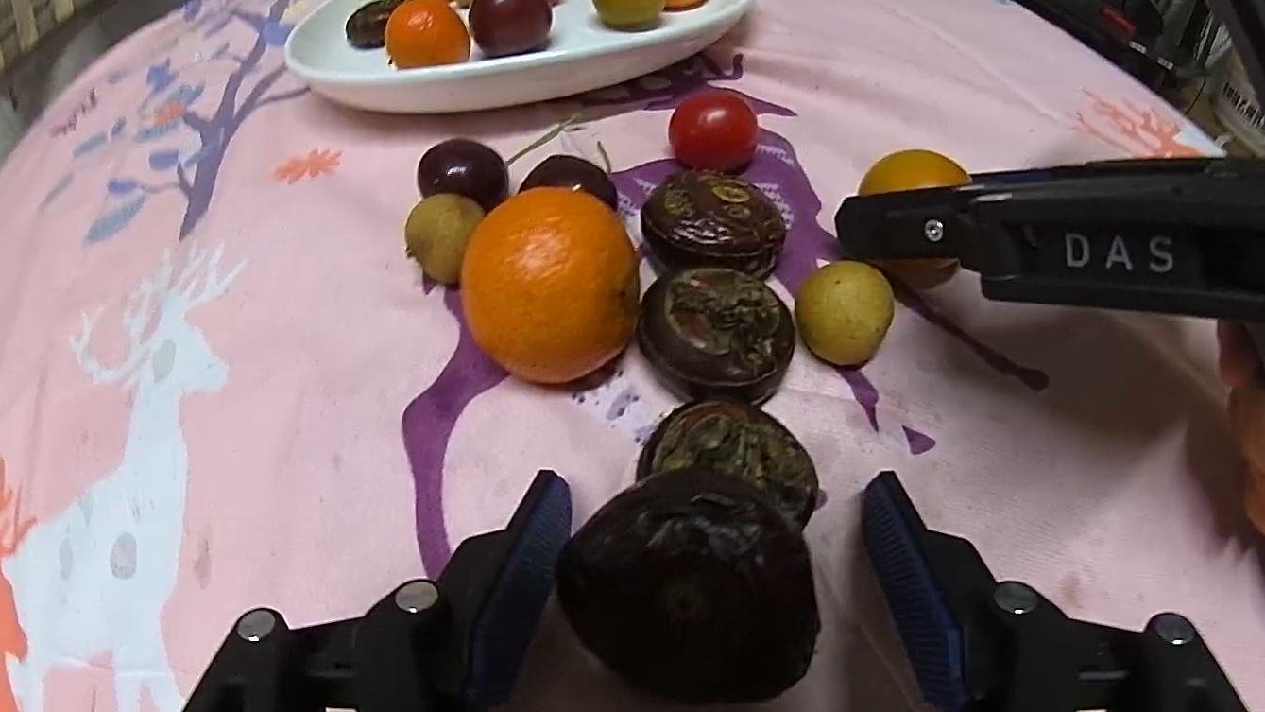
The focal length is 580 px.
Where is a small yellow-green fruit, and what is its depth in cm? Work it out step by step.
Pixel: (843, 312)
Endpoints: (822, 359), (863, 263)
Apparent size = √((863 - 822)² + (359 - 263)²) = 104 px
True size ≈ 2.6 cm
Depth = focal length × true size / apparent size = 580 × 2.6 / 104 = 14.5 cm
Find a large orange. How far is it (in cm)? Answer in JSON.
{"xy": [548, 266], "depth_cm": 11.7}
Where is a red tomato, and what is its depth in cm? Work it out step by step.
Pixel: (711, 129)
Endpoints: (669, 127), (758, 133)
Apparent size = √((758 - 669)² + (133 - 127)²) = 89 px
True size ≈ 3.1 cm
Depth = focal length × true size / apparent size = 580 × 3.1 / 89 = 20.2 cm
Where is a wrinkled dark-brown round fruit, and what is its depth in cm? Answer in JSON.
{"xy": [685, 581], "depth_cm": 8.4}
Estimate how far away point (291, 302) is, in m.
0.148
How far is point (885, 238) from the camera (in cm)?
15.0
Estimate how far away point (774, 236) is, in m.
0.160
